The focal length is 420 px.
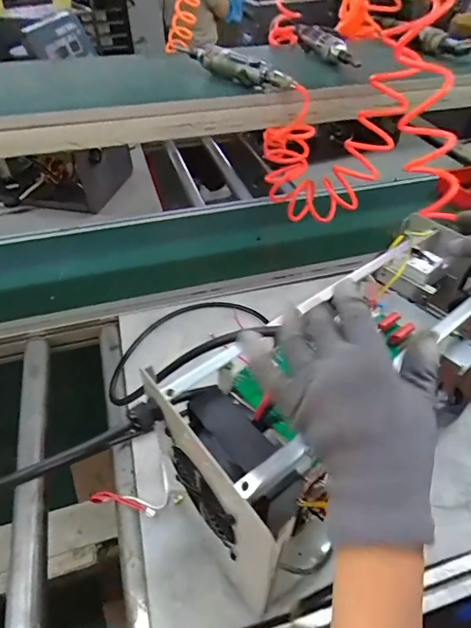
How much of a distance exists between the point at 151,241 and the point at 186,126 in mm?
519

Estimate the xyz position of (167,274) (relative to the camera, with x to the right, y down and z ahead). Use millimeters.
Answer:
(-175, -102, 1066)

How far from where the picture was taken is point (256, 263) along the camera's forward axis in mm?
1089

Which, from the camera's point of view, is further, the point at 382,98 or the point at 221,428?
the point at 382,98

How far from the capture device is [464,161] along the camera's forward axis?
1.576 m

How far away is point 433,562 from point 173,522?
35.8 centimetres

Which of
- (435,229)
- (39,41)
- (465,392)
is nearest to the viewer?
(435,229)

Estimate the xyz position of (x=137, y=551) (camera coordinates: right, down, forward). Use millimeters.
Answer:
(-136, 330, 580)

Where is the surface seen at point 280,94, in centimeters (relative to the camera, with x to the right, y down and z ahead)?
(7.8, -37.9, 71.7)

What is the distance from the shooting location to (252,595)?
0.525 m

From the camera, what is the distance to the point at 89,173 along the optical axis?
3.722ft

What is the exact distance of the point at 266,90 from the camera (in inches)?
28.66

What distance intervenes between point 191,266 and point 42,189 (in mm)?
537

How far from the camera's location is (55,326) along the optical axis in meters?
0.894

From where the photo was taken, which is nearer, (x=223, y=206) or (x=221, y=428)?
(x=221, y=428)

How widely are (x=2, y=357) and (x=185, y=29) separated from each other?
0.980 meters

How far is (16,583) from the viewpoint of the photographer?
561mm

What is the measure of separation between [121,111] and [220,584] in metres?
0.747

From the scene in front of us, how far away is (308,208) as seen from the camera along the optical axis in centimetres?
75.9

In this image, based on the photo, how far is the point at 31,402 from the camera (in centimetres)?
75.1

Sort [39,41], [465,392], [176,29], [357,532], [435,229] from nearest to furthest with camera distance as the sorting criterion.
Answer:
[357,532] → [435,229] → [465,392] → [39,41] → [176,29]

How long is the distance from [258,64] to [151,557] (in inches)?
31.58
